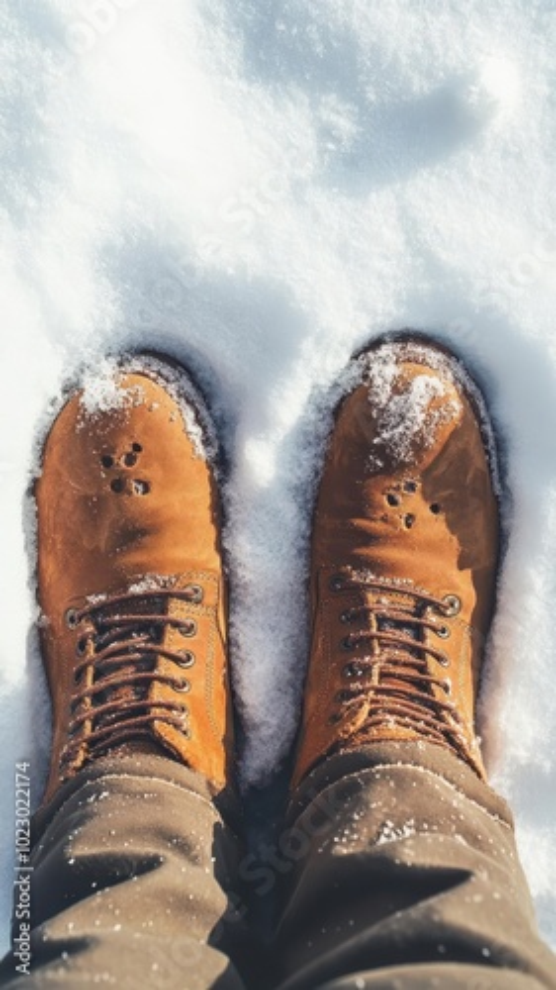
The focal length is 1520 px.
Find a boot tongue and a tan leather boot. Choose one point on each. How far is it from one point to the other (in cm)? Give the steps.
Boot tongue: pixel (127, 652), depth ~ 86.2 cm
Tan leather boot: pixel (400, 561), depth ~ 88.6 cm
Difference across the image ~ 16.5 cm
Depth difference = 88.6 - 86.2 = 2.4 cm
Distance = sqrt(difference across the image**2 + depth difference**2) = sqrt(16.5**2 + 2.4**2) = 16.7 cm
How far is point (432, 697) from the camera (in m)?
0.843
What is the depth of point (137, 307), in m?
0.890
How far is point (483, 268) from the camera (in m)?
0.888
